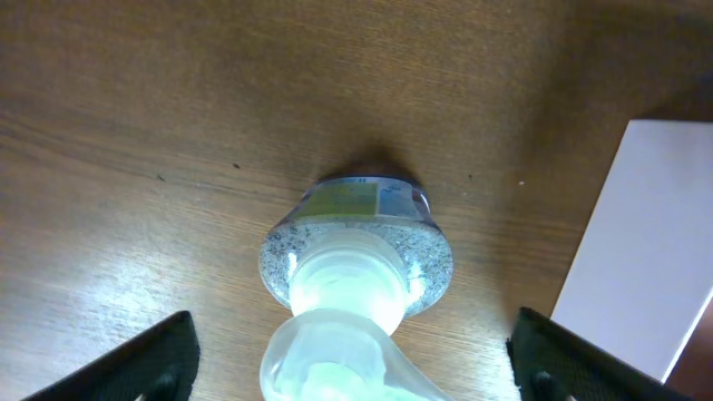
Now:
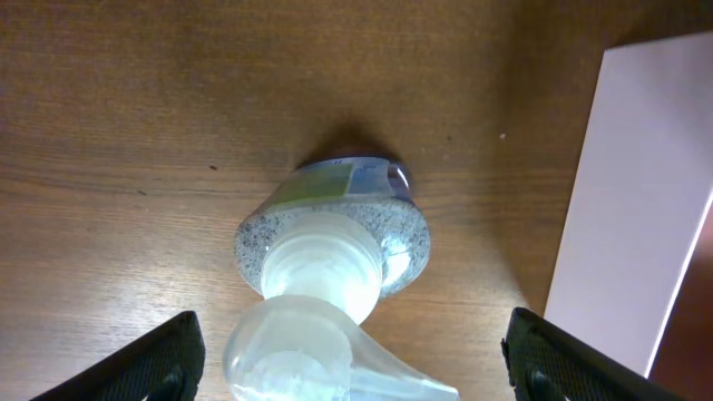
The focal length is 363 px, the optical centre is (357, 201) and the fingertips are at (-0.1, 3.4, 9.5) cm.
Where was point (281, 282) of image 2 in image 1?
[313, 294]
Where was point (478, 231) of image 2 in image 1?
[483, 269]
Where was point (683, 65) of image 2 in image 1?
[704, 149]
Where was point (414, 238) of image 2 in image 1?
[438, 264]
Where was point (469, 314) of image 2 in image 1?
[460, 349]
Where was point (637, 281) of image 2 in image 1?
[637, 341]
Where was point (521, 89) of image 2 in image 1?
[547, 142]
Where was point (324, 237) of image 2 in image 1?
[358, 254]
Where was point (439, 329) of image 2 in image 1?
[428, 359]
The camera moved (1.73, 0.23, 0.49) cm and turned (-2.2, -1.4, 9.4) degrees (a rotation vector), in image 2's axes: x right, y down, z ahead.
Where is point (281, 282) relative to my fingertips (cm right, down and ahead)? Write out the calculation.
In image 1: (313, 294)
Lens distortion: small
Without the rotation = (313, 294) rotated by (2.2, 1.4, -9.4) degrees = (337, 284)
Parallax in x = 337 - 281 = 56 px
Pixels from centre = 337 - 357 = -20 px
Depth = (focal length * move right - pixels from centre * move ahead) / parallax = (363 * 1.73 - (-20) * 0.49) / 56 = (627.99 - (-9.8)) / 56 = 637.79 / 56 = 11.4 cm
Right of the camera = (x - centre x) * depth / focal length = (281 - 357) * 11.4 / 363 = -2.4 cm
Down from the camera = (y - centre y) * depth / focal length = (282 - 201) * 11.4 / 363 = 2.5 cm
From the fingertips = (right, down, depth) - fingertips = (-2.4, 2.5, 11.4) - (-0.1, 3.4, 9.5) = (-2.3, -0.9, 1.9) cm
Between the fingers? no
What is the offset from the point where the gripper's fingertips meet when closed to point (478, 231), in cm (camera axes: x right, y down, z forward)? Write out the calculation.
In image 1: (483, 269)
Lens distortion: small
Without the rotation = (483, 269) rotated by (2.2, 1.4, -9.4) degrees = (501, 233)
Parallax in x = 501 - 478 = 23 px
Pixels from centre = 501 - 357 = 144 px
Depth = (focal length * move right - pixels from centre * move ahead) / parallax = (363 * 1.73 - 144 * 0.49) / 23 = (627.99 - 70.56) / 23 = 557.43 / 23 = 24.2 cm
Right of the camera = (x - centre x) * depth / focal length = (478 - 357) * 24.2 / 363 = 8.1 cm
Down from the camera = (y - centre y) * depth / focal length = (231 - 201) * 24.2 / 363 = 2.0 cm
From the fingertips = (right, down, depth) - fingertips = (8.1, 2.0, 24.2) - (-0.1, 3.4, 9.5) = (8.2, -1.4, 14.7) cm
Between the fingers? no
